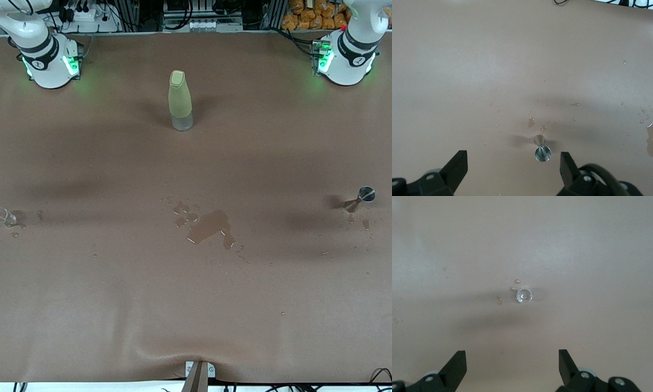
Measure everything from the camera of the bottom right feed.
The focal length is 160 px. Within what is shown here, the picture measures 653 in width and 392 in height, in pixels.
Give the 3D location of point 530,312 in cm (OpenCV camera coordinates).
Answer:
(2.4, 6.5, 58.5)

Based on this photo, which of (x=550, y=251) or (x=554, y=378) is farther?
(x=554, y=378)

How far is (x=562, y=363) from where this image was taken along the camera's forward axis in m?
0.141

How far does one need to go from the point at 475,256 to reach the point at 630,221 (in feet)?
1.789

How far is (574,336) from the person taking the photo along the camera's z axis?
596mm

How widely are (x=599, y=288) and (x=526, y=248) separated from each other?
0.296 m

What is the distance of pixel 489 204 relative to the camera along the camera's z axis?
532 millimetres

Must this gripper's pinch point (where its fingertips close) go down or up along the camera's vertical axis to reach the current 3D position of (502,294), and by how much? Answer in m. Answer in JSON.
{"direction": "up", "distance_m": 0.060}

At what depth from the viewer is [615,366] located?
2.010ft

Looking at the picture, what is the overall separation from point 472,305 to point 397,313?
29.4 cm

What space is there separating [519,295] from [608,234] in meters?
0.373

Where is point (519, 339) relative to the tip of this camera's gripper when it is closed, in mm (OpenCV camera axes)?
(-3, 113, 438)

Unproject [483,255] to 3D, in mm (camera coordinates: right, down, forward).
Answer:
(-143, -137, 558)

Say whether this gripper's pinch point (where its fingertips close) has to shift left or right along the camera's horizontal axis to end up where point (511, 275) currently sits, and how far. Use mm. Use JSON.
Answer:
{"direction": "left", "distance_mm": 32}

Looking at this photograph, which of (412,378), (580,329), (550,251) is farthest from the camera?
(412,378)

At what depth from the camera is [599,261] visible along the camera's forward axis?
1.809 ft

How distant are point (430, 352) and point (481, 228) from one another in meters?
0.514

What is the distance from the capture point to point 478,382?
2.078ft

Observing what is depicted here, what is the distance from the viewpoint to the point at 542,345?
1.981 feet

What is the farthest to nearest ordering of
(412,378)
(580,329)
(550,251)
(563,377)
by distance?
(412,378) → (580,329) → (550,251) → (563,377)

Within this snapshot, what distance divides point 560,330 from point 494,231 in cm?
42.8

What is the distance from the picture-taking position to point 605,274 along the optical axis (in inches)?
21.96

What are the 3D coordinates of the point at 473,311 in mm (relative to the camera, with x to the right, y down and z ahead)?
(-185, 64, 590)

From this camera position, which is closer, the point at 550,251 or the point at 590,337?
the point at 550,251

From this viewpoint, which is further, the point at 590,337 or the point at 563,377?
the point at 590,337

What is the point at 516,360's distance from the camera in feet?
2.021

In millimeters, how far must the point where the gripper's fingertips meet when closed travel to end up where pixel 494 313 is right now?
436
